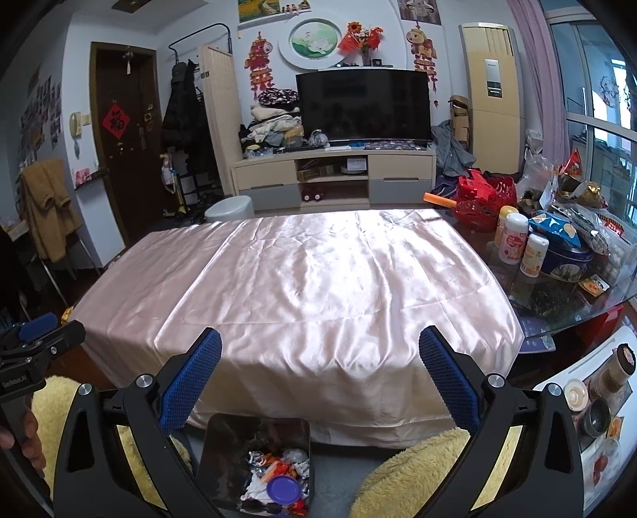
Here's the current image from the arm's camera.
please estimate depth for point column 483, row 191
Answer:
Approximately 53 cm.
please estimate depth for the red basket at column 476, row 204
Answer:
Approximately 49 cm.
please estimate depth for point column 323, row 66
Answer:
Approximately 161 cm.
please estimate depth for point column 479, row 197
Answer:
Approximately 52 cm.
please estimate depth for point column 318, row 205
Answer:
Approximately 180 cm.
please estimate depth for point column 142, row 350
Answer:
Approximately 34 cm.
